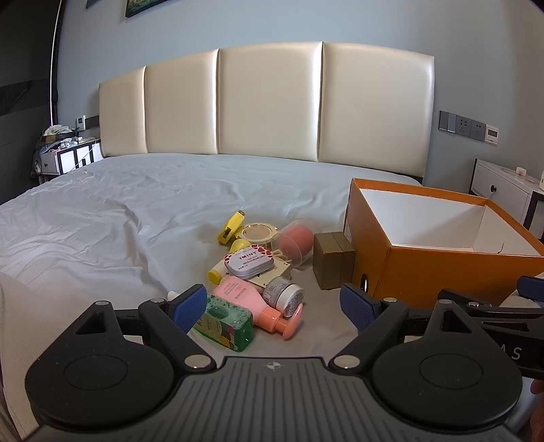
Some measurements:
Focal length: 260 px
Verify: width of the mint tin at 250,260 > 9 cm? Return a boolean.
False
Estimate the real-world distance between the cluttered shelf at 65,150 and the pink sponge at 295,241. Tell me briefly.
The distance is about 157.3 cm.
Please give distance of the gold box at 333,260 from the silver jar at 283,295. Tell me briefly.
I get 7.9 cm.
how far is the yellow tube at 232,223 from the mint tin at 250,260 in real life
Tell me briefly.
11.7 cm or so.
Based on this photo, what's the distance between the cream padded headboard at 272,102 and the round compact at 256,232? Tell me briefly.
I get 73.0 cm.
